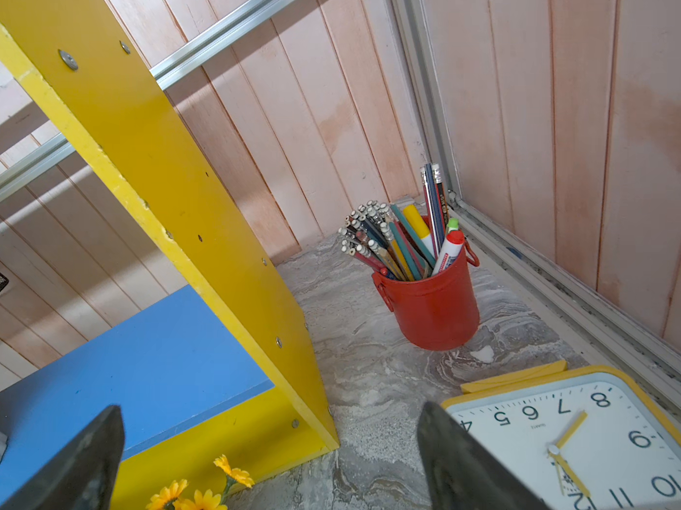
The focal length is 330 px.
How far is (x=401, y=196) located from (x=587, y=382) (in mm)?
392

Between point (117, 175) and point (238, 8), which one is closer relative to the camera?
point (117, 175)

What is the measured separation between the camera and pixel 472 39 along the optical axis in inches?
16.65

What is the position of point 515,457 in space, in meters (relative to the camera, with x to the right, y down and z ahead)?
(0.136, 0.152, 0.309)

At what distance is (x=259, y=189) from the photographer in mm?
569

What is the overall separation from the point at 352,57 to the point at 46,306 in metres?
0.730

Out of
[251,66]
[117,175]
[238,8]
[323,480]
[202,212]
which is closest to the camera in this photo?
[117,175]

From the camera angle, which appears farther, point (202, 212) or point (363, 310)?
point (363, 310)

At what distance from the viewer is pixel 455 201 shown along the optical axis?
0.638 m

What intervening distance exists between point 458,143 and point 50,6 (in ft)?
1.771

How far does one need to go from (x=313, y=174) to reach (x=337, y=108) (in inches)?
4.32

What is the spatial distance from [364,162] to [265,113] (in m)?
0.193

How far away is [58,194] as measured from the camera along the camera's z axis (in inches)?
18.80

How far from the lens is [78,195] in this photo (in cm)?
48.7

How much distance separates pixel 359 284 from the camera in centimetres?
53.5

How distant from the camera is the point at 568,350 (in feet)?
1.258

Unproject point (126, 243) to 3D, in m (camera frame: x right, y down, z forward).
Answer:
(-0.405, -0.020, 0.552)

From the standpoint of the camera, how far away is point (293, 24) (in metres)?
0.455

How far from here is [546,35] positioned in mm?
341

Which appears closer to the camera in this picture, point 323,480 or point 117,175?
point 117,175

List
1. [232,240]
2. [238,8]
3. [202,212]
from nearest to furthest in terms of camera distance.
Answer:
[202,212] < [232,240] < [238,8]

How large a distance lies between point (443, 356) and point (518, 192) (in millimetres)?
241

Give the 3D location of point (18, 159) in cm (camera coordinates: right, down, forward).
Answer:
(-52.5, -14.6, 43.5)
